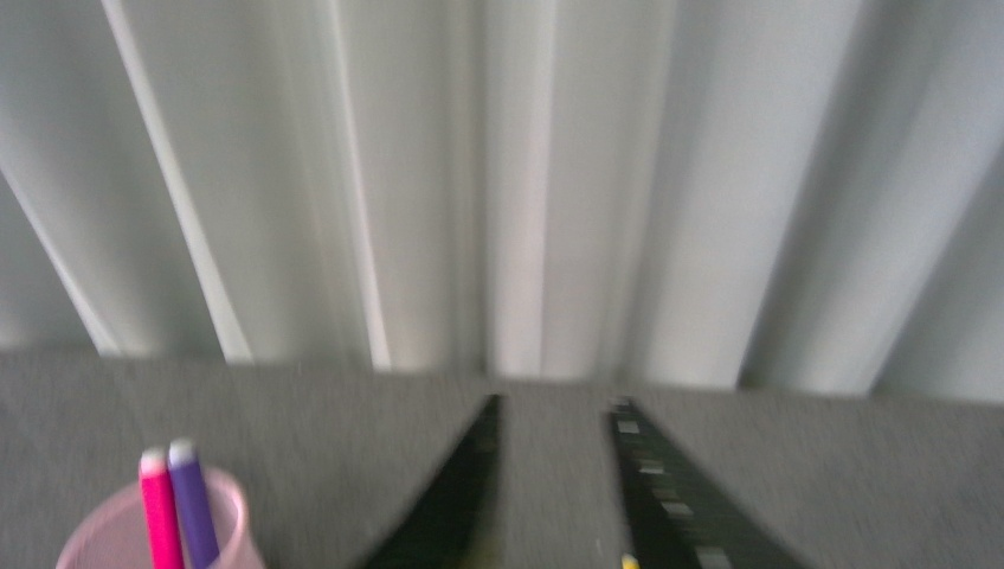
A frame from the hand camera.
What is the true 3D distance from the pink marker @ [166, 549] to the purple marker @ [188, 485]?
3.5 cm
